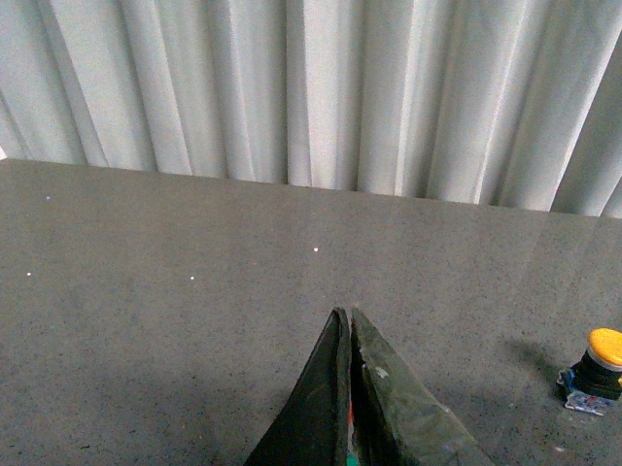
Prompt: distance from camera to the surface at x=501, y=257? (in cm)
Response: 54.4 cm

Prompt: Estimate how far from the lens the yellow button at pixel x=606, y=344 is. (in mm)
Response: 317 mm

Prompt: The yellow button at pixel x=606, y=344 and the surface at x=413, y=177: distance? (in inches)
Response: 16.9 in

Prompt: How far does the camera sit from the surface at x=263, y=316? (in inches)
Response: 17.5 in

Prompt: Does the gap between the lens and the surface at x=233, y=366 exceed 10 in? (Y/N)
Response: Y

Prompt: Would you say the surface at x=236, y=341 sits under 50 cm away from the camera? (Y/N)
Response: Y

